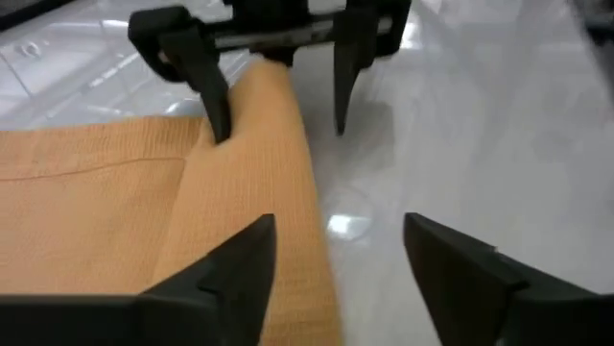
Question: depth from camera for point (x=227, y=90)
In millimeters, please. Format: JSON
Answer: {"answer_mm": 222}

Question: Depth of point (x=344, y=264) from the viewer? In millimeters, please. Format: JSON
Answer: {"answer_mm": 155}

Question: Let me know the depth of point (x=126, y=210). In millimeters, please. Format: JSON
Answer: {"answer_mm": 193}

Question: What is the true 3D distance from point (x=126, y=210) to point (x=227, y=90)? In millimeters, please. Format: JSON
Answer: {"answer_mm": 104}

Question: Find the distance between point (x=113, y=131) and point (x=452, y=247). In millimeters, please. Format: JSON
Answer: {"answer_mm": 263}

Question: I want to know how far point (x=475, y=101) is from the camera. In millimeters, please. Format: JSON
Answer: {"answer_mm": 238}

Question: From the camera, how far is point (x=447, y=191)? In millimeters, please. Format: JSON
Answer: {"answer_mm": 180}

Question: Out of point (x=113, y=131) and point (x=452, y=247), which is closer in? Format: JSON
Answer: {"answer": "point (x=452, y=247)"}

